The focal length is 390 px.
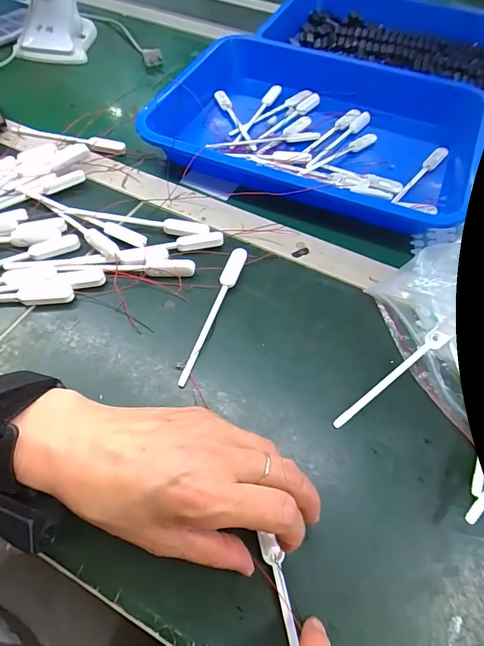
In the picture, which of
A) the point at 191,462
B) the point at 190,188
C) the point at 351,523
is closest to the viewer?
the point at 191,462

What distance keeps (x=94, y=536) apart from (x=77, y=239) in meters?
0.260

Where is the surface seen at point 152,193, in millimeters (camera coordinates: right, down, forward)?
(-98, -142, 427)

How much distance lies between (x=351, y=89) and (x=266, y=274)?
13.31 inches

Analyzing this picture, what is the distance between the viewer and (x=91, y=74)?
0.598 m

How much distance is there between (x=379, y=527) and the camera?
258 millimetres

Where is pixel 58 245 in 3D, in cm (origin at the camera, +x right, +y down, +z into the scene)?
(-17.5, -7.4, 37.2)

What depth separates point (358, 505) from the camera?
0.266 meters

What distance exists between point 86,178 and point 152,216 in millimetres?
103

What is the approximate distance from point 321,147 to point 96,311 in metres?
0.331

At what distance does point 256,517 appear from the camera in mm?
190

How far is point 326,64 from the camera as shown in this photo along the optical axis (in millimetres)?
527

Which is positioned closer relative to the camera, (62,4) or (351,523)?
(351,523)

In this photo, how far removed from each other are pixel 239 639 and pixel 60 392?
6.89 inches

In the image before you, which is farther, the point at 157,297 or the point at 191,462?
the point at 157,297

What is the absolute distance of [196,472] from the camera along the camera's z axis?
0.629 feet

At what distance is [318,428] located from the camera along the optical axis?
0.958 feet

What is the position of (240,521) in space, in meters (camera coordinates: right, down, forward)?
(-0.001, 0.097, 0.190)

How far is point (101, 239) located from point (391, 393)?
0.942 feet

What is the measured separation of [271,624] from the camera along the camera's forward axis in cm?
22.5

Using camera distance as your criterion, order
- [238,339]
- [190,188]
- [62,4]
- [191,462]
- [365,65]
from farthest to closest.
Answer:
[62,4], [365,65], [190,188], [238,339], [191,462]

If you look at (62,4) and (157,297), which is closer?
(157,297)

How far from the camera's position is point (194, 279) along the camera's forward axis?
0.365 meters
